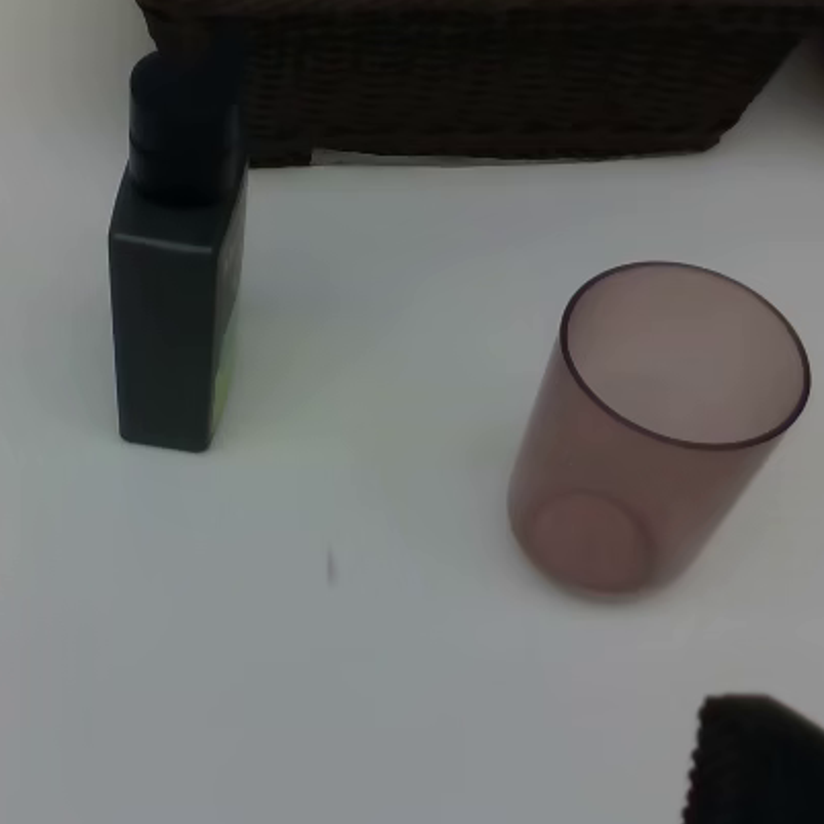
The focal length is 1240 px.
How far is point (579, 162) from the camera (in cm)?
55.6
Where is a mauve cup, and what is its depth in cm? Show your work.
Pixel: (675, 386)
Edge pixels: (534, 562), (739, 285)
Apparent size = sqrt((739 - 534)^2 + (562 - 285)^2) = 345 px
True size: about 10.8 cm
Distance from the camera = focal length * true size / apparent size = 1240 * 10.8 / 345 = 38.8 cm
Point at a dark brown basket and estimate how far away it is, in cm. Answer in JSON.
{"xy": [392, 48], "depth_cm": 48.6}
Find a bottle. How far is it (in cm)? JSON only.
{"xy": [177, 218], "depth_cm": 36.9}
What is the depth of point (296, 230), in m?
0.525
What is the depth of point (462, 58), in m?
0.493
